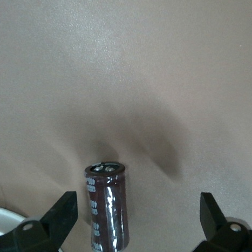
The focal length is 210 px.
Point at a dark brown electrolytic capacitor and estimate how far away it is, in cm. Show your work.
Location: (107, 206)
Endpoints: (90, 208), (126, 206)
Apparent span = sqrt((126 - 90)^2 + (208 - 206)^2) = 36 px
Real span: about 2.5 cm
Distance = focal length * real span / apparent span = 210 * 2.5 / 36 = 14.6 cm
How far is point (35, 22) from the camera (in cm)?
14.8
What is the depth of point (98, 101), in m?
0.16
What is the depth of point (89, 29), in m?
0.15
